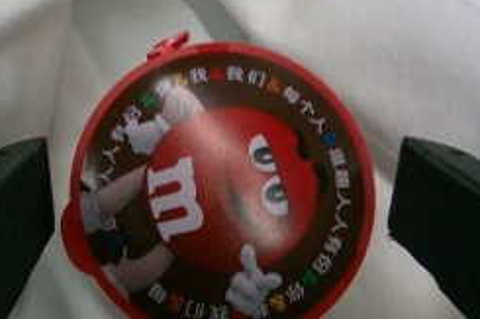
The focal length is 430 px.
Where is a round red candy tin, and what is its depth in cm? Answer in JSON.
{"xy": [218, 214], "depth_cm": 8.3}
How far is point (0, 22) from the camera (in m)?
0.114
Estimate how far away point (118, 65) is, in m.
0.166
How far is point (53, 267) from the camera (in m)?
0.145
